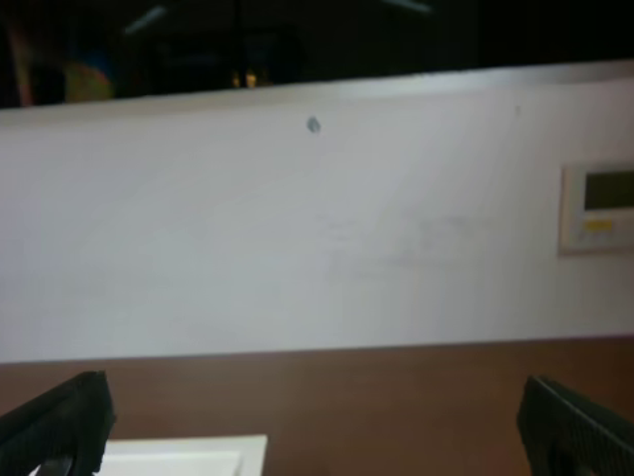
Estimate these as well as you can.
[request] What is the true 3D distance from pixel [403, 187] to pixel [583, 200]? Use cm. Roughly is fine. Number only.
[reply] 25
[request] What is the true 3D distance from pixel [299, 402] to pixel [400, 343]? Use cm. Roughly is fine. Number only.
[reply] 20
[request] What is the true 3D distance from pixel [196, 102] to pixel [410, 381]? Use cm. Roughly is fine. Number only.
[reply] 48
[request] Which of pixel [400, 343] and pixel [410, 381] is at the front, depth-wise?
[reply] pixel [410, 381]
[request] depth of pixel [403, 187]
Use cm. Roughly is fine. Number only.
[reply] 61
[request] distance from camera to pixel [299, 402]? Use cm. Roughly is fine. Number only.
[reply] 53
